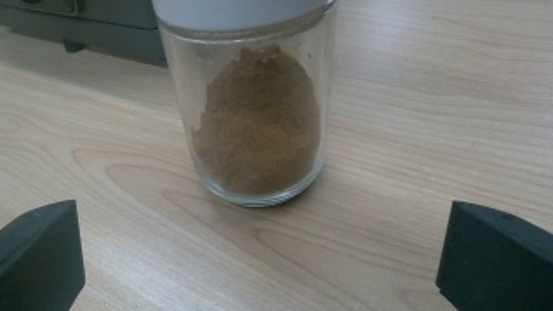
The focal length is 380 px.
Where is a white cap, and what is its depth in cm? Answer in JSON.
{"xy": [199, 4], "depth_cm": 9.5}
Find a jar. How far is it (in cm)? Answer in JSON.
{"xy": [247, 35], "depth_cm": 9.9}
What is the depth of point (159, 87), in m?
0.239
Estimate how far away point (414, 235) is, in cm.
13.8
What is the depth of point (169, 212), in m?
0.162
